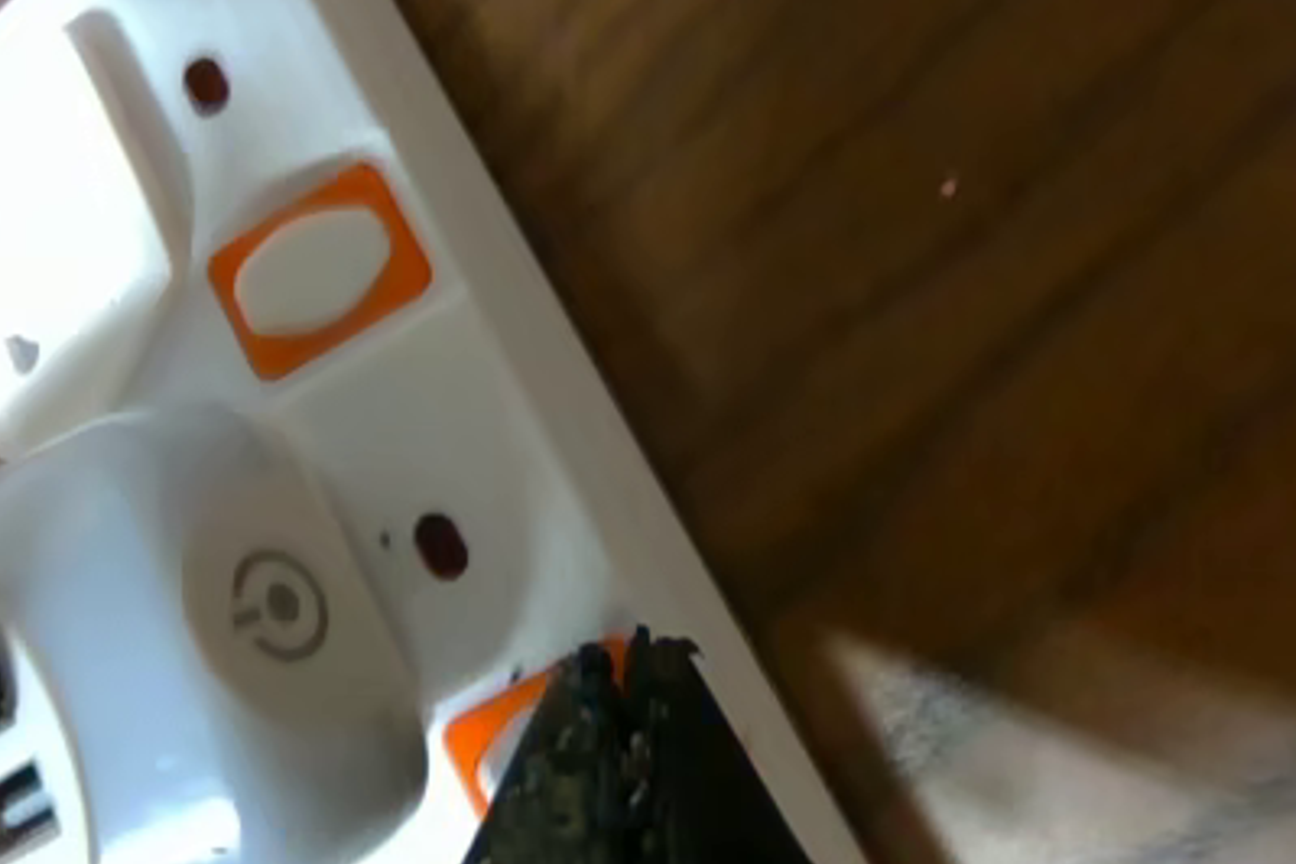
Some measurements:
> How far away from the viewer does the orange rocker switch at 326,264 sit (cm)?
11cm
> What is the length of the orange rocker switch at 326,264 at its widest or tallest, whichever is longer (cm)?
2cm
